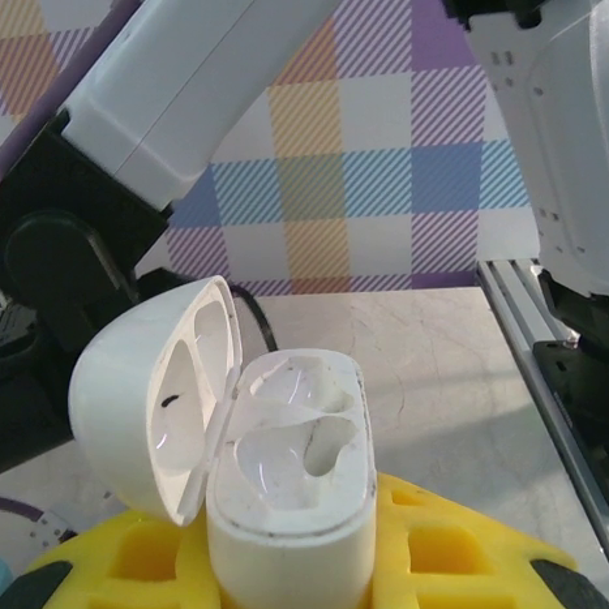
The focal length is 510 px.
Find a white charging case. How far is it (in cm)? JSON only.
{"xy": [296, 515], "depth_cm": 5.4}
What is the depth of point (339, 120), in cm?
64.2
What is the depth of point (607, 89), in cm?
25.5
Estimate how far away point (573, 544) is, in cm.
32.9
